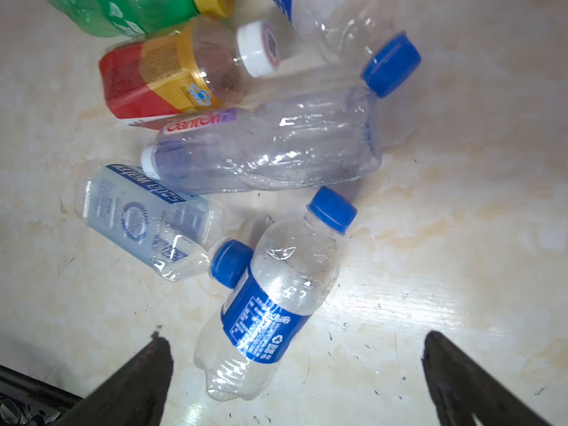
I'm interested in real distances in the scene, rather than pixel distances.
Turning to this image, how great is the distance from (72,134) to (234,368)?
0.310 metres

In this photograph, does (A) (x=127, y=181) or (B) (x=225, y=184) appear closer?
(B) (x=225, y=184)

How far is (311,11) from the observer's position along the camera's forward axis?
140 millimetres

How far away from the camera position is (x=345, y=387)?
8.59 inches

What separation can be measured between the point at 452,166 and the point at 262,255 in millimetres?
136

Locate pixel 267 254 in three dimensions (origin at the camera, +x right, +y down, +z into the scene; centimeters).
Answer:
(-1.0, 2.5, 17.3)

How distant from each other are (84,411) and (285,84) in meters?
0.197

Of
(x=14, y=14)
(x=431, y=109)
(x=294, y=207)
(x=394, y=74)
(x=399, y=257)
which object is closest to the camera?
(x=394, y=74)

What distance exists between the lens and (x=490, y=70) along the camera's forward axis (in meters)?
0.147

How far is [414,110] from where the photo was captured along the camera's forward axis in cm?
16.6

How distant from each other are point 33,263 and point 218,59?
0.406 m

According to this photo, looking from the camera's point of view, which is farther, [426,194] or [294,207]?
[294,207]

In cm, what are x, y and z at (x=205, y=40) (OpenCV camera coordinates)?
(-5.1, -10.5, 16.6)

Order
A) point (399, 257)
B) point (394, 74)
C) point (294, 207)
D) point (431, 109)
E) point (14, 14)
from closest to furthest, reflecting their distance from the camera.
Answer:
point (394, 74)
point (431, 109)
point (399, 257)
point (294, 207)
point (14, 14)

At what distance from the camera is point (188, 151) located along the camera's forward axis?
184mm

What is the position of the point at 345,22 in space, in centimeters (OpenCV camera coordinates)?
(3.4, -9.9, 13.8)

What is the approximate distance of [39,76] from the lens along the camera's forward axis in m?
0.320

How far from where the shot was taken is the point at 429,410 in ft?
0.634

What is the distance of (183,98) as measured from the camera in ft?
0.601

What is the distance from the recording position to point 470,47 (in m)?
0.149

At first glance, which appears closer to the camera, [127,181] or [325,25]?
[325,25]

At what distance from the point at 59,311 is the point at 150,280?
0.608ft

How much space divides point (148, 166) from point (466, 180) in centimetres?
23.0
